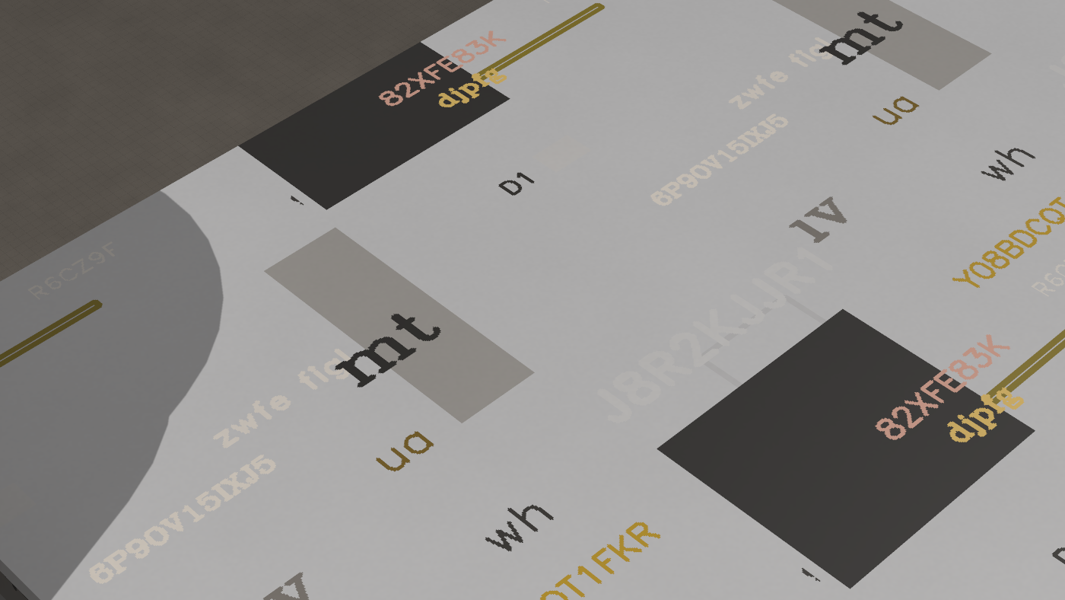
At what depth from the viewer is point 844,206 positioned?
0.310 metres

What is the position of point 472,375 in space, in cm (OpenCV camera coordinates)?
(-0.8, 1.0, 28.7)

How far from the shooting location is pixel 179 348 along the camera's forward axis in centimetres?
29.2

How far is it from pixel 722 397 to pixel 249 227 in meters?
0.077

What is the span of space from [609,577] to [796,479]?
0.029 meters

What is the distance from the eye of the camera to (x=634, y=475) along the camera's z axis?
0.273 meters

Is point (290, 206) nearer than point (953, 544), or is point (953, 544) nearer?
point (953, 544)

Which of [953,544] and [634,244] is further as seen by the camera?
[634,244]

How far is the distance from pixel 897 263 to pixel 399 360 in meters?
0.073

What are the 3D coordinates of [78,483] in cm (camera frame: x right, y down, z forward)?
(-5.9, 2.4, 27.4)

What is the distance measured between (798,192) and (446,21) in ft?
4.939

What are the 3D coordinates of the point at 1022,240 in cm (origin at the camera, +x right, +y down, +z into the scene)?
(7.1, -0.9, 30.4)

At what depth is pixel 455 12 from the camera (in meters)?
1.807

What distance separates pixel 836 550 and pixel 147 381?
96 mm

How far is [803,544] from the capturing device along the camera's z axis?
0.263 metres

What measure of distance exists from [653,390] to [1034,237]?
63 mm

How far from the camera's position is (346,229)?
12.18 inches

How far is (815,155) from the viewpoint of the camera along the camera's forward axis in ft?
1.046

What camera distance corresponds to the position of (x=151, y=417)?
0.283 meters

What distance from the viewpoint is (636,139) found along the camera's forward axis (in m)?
0.323

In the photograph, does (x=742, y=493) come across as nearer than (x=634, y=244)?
Yes
